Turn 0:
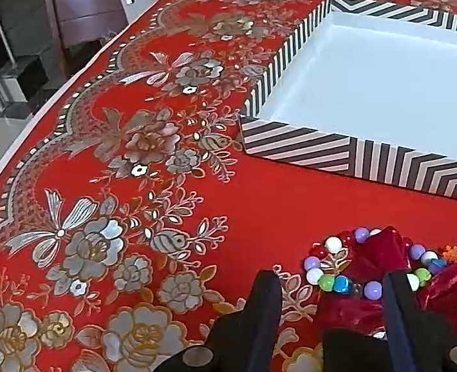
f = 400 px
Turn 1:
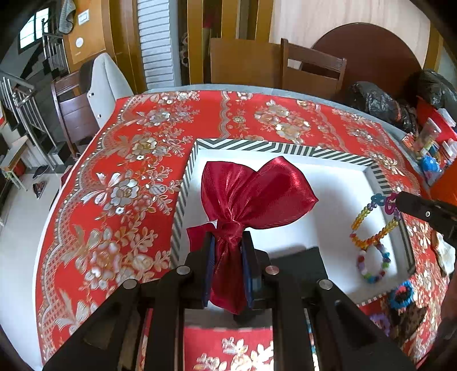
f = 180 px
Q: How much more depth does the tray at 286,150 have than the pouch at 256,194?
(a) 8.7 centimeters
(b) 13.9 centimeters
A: b
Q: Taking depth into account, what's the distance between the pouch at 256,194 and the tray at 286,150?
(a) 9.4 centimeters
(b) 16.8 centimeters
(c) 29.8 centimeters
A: b
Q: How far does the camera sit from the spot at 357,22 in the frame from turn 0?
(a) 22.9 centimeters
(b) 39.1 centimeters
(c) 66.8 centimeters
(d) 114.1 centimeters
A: b
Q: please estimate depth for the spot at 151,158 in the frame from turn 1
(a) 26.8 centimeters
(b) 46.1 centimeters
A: a
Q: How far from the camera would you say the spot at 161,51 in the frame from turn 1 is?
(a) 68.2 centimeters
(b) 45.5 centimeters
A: a
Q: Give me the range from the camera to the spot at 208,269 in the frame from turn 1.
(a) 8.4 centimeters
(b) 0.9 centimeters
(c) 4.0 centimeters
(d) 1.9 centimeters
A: a
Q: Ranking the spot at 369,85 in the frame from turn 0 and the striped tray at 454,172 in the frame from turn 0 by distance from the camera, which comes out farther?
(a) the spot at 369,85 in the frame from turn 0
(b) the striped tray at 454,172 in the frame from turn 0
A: a
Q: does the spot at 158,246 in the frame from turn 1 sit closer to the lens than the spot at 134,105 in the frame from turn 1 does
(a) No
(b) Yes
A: b
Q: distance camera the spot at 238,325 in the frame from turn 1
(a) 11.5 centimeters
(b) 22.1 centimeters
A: a
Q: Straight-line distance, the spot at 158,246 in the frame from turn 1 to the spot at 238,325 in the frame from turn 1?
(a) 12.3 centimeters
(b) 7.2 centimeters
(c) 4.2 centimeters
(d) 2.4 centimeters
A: a
